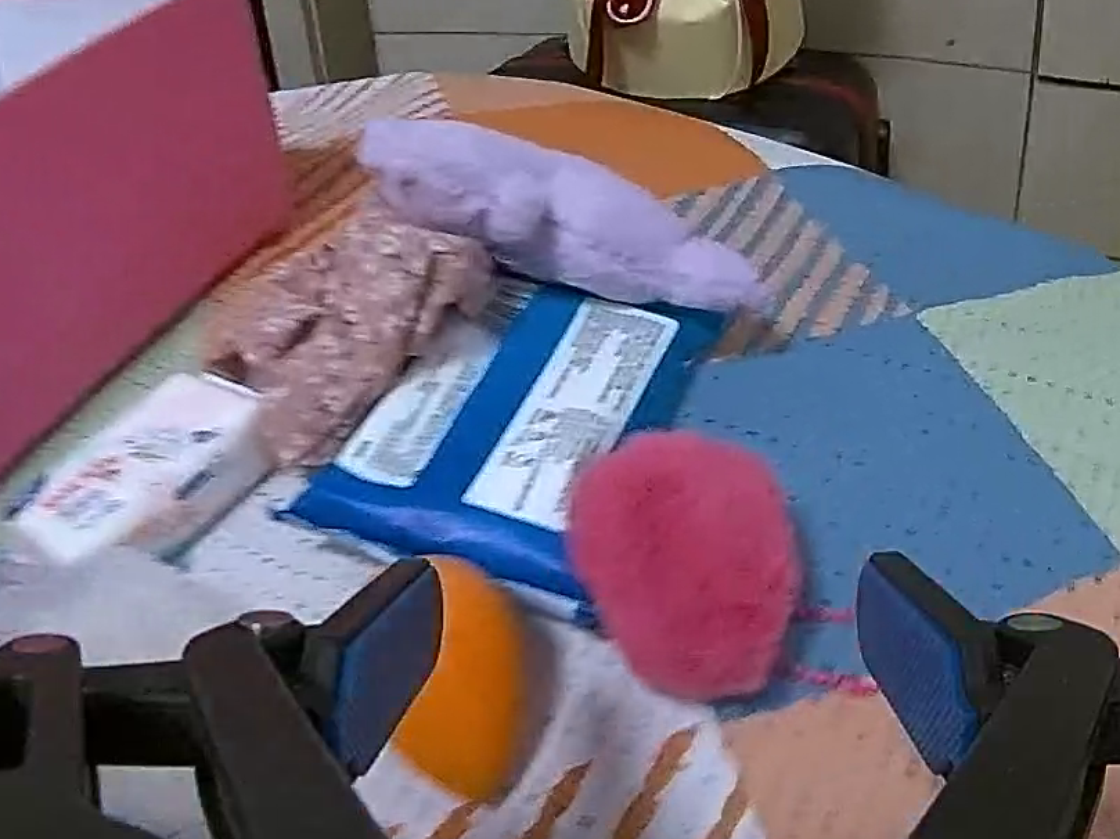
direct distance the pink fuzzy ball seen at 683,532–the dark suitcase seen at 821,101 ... 67 cm.
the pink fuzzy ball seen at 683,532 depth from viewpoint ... 21 cm.
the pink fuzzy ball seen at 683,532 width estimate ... 5 cm.
